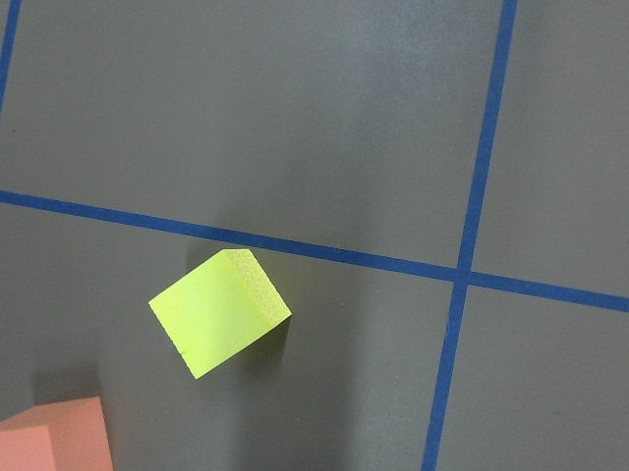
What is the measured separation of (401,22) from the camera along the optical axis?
0.34m

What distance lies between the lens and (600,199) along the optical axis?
318mm

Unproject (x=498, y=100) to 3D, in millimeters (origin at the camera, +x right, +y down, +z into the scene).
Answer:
(133, -97, 328)

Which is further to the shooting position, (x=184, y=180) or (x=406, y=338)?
(x=184, y=180)

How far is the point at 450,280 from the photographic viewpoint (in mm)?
331

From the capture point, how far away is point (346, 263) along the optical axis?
1.120 ft

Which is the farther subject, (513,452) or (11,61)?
(11,61)

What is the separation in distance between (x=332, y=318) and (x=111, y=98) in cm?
25.1

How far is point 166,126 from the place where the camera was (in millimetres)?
362

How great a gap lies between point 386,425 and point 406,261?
0.12m

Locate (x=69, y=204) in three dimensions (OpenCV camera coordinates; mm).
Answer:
(-202, -24, 373)

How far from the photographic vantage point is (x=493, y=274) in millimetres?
327

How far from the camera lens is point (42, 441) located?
1.003 feet

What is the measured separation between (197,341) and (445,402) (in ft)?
0.60

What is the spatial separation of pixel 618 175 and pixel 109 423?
16.85 inches

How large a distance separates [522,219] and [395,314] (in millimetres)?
114

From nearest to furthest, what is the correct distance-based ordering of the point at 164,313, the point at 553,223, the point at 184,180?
1. the point at 164,313
2. the point at 553,223
3. the point at 184,180

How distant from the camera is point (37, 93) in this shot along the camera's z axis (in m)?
0.38

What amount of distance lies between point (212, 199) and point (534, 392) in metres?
0.28

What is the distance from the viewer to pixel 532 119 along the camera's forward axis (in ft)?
1.07

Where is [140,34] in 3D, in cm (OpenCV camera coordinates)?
(-14.1, -16.2, 36.7)

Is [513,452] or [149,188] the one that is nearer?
[513,452]

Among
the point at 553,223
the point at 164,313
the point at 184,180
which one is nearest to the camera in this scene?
the point at 164,313
